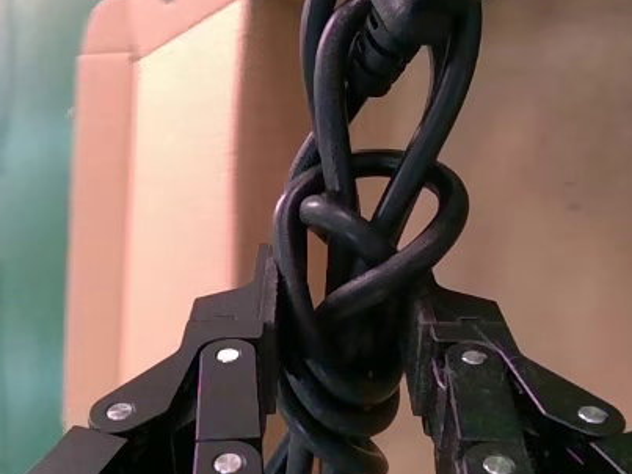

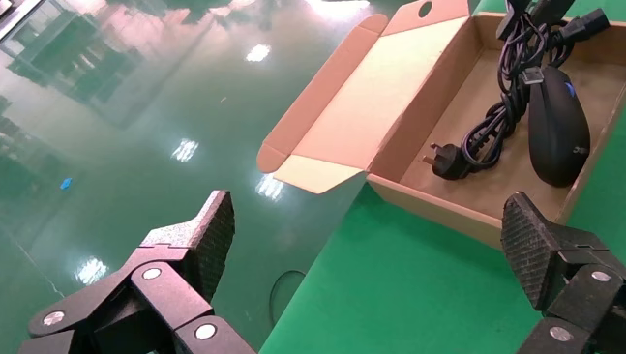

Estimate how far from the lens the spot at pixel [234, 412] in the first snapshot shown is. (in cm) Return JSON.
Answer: {"result_cm": 10.4}
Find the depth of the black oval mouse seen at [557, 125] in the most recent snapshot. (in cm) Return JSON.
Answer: {"result_cm": 32.4}
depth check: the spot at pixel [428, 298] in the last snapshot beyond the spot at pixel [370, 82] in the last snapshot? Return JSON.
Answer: {"result": false}
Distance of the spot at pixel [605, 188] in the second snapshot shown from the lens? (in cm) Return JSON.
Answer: {"result_cm": 34.9}
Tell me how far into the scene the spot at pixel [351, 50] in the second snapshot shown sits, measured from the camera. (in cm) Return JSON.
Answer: {"result_cm": 60.9}
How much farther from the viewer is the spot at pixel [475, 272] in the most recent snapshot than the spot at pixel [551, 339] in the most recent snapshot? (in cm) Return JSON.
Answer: {"result_cm": 29.0}
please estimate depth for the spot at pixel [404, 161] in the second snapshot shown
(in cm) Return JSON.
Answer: {"result_cm": 45.1}
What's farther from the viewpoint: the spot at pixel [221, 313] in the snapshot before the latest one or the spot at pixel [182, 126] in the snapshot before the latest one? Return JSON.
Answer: {"result": "spot at pixel [182, 126] in the snapshot before the latest one"}
